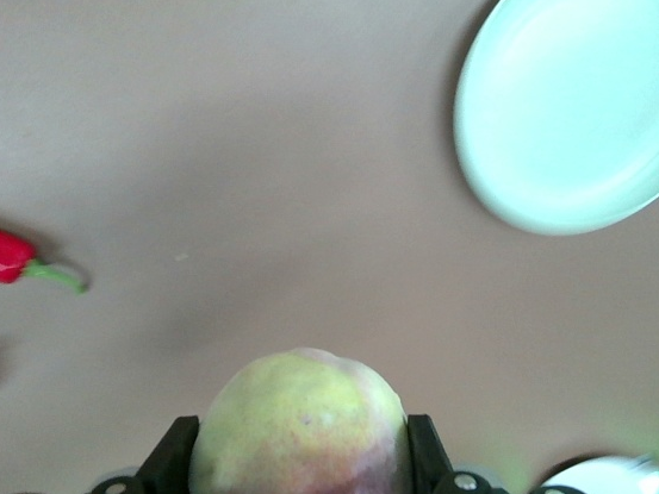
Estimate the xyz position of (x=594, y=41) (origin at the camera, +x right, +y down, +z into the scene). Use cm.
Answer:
(20.8, -16.2, 36.2)

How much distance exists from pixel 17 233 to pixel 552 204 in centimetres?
46.3

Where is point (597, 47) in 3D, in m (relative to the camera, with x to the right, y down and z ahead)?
(0.211, -0.158, 0.364)

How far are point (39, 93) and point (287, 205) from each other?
0.206 meters

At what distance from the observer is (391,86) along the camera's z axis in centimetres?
37.0

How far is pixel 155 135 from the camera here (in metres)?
0.371

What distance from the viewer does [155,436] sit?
0.491 m

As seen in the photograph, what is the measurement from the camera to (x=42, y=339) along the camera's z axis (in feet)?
1.424

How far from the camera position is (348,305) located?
44.5 centimetres

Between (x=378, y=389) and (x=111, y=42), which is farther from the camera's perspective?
(x=111, y=42)

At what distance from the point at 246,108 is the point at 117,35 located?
104 millimetres

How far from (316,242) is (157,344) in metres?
0.187

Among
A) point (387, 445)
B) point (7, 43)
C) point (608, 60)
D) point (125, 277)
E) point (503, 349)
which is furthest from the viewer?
point (503, 349)

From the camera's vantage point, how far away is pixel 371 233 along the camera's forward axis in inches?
16.46

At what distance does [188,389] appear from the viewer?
471 mm

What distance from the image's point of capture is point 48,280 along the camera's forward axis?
41.1 cm

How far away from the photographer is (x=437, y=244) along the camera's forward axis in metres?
0.427

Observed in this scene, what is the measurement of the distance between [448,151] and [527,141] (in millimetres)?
66

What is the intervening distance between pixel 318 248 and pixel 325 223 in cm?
2.5

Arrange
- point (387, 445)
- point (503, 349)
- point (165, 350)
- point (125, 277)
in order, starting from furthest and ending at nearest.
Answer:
point (503, 349) → point (165, 350) → point (125, 277) → point (387, 445)

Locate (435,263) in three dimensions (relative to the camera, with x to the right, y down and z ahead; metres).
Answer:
(0.100, 0.016, 0.435)

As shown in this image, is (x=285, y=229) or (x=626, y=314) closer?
(x=285, y=229)

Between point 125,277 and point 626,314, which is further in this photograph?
point 626,314
